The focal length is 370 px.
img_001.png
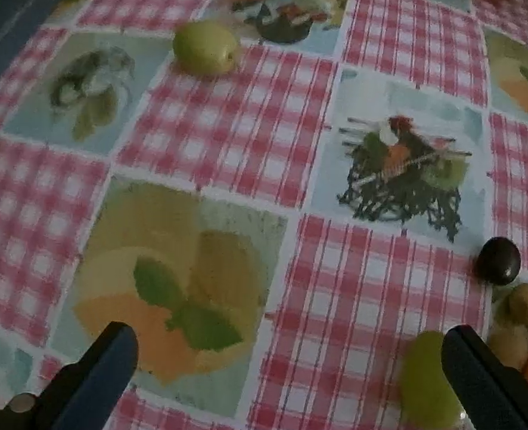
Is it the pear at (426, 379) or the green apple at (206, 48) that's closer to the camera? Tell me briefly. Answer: Going with the pear.
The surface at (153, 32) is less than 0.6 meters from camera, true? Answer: yes
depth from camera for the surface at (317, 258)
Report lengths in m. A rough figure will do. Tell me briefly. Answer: 0.20 meters, roughly.
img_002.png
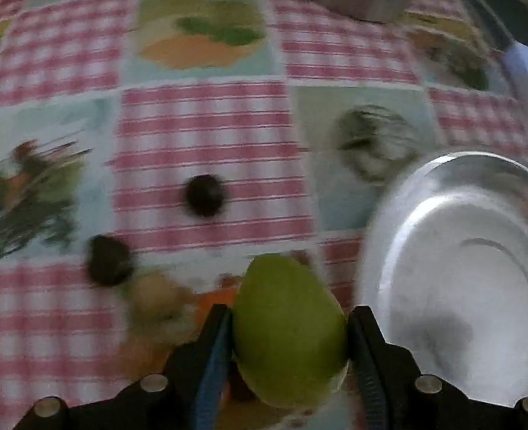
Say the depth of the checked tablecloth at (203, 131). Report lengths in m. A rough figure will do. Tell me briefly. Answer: Somewhere near 0.24 meters.
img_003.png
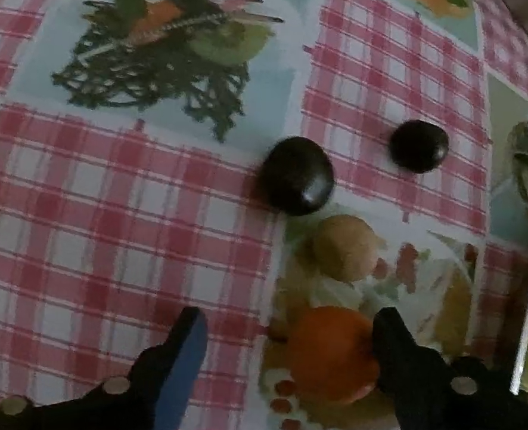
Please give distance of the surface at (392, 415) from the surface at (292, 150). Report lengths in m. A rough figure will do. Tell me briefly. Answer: Best guess: 0.13 meters.
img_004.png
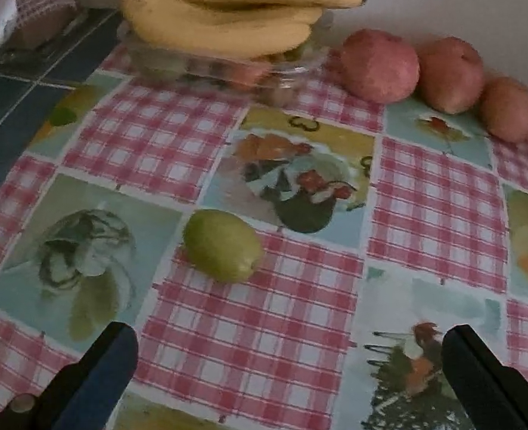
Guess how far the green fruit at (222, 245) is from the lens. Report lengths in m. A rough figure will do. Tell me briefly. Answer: Around 0.20 meters.
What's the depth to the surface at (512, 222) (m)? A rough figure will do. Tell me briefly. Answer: 0.27 meters.
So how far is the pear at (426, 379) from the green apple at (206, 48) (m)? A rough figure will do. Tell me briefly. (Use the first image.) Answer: Estimated: 0.23 meters.
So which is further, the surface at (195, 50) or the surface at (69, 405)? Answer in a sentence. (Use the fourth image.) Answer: That would be the surface at (195, 50).
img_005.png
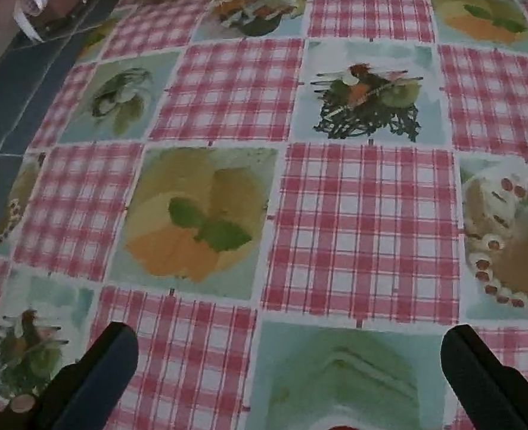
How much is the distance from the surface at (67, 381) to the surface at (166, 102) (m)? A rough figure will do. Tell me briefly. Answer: About 0.29 meters apart.
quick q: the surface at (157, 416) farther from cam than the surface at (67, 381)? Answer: yes
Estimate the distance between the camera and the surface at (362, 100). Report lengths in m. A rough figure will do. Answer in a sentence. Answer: It's about 0.27 meters away.
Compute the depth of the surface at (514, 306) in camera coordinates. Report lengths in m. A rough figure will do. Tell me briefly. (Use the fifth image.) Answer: About 0.18 meters.
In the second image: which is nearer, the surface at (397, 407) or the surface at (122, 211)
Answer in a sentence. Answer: The surface at (397, 407) is nearer the lens.
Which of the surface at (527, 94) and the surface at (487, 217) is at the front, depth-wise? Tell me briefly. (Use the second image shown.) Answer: Going with the surface at (487, 217).
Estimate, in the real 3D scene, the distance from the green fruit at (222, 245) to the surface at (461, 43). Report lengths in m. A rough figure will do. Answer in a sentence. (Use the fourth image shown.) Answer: They're about 0.31 meters apart.
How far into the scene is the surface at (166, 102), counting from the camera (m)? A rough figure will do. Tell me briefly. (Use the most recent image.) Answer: 0.32 meters from the camera.
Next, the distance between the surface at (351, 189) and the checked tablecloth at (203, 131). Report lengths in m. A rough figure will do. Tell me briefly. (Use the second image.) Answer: Just about 0.10 meters.
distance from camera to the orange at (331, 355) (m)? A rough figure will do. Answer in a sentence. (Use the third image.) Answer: It's about 0.12 meters away.
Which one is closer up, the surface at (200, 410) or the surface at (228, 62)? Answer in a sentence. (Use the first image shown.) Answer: The surface at (200, 410) is the nearer one.
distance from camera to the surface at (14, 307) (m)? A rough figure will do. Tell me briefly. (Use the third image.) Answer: Roughly 0.11 meters.
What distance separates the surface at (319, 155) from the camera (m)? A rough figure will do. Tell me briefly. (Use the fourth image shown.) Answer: Roughly 0.29 meters from the viewpoint.
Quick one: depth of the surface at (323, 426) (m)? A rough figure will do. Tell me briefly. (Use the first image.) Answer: Roughly 0.16 meters from the viewpoint.
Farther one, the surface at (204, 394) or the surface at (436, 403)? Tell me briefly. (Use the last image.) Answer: The surface at (204, 394).
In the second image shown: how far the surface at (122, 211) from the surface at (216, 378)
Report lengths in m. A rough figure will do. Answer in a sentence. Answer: It comes to 0.14 meters.
